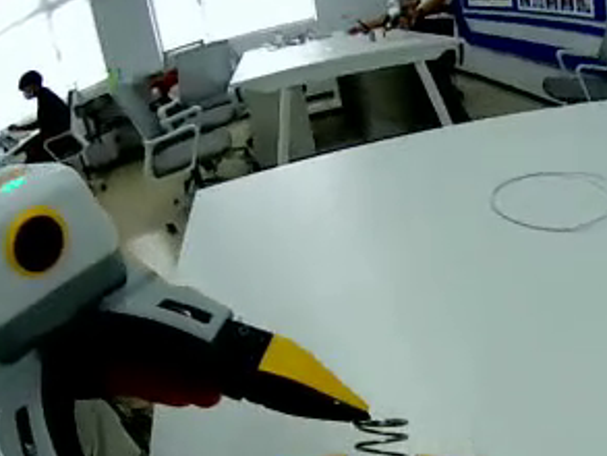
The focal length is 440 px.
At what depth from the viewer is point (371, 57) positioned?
198.8cm

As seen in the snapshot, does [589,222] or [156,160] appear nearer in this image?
[589,222]

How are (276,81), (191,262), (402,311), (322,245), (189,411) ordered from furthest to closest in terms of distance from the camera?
(276,81) > (191,262) > (322,245) > (402,311) > (189,411)

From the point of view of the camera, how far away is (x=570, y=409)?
0.24 meters

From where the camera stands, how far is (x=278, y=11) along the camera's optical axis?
408.5 centimetres

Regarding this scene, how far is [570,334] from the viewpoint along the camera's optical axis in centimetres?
29.3

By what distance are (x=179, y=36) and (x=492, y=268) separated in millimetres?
4485

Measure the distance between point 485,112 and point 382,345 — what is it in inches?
136.64

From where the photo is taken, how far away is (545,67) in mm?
2913

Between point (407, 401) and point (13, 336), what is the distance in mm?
254

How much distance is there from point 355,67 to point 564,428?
78.70 inches

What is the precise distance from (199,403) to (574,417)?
9.33 inches

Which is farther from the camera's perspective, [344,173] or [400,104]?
[400,104]

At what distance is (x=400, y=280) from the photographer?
0.41 m

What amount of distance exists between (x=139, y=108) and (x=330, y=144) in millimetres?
1393

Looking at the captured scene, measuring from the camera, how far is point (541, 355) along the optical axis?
0.29 m

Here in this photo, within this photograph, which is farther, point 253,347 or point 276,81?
point 276,81

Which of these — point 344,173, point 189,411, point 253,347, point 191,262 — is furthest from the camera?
point 344,173

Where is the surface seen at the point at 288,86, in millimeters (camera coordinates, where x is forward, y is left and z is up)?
(2027, 85, 680)

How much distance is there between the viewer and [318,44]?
113.31 inches

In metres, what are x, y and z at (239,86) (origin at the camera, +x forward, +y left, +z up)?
(1.994, 0.321, 0.671)

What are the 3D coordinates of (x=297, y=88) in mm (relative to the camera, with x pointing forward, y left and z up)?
(2626, 59, 867)

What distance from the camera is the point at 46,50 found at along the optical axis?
13.133ft
